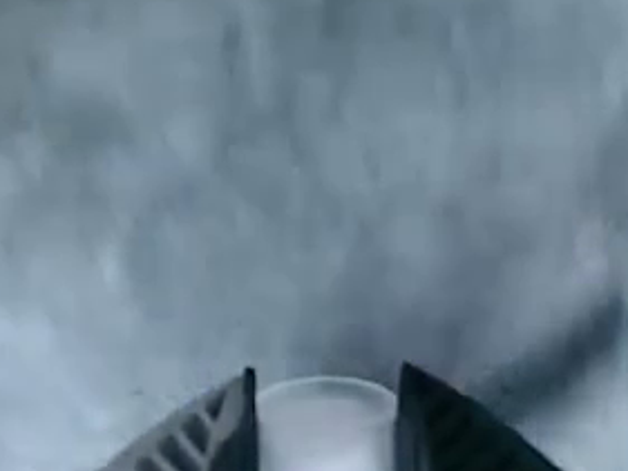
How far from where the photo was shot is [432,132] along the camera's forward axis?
0.419 ft

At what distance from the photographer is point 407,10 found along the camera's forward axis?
0.121m

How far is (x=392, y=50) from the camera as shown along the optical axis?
4.87 inches

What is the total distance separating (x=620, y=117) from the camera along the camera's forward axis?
4.86 inches

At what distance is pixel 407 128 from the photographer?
0.128 meters

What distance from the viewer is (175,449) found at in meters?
0.118

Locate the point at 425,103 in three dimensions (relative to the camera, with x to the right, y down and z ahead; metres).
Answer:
(0.014, -0.016, 0.126)

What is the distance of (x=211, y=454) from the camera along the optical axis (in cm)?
11.5

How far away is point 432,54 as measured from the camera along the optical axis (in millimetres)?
123

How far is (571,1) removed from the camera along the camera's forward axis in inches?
4.65

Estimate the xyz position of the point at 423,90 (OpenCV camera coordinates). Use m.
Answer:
(0.014, -0.018, 0.125)
